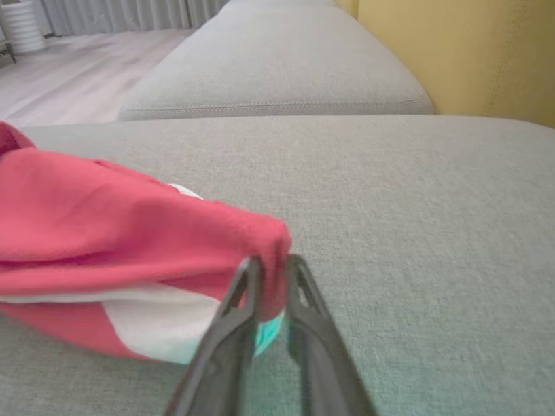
Estimate depth: point (82, 366).
Answer:
0.14 m
I want to know how far point (149, 5) is from the camera.
Answer:
3.29 m
Tell which is farther away: point (10, 12) or point (373, 306).
Answer:
Point (10, 12)
Which one is less deep in the scene, point (7, 368) or point (367, 178)?
Answer:
Point (7, 368)
point (476, 218) further than 0.096 m from cam
Answer:
Yes
Can you estimate how far point (10, 12) is from point (149, 5)?
Answer:
1.17 m
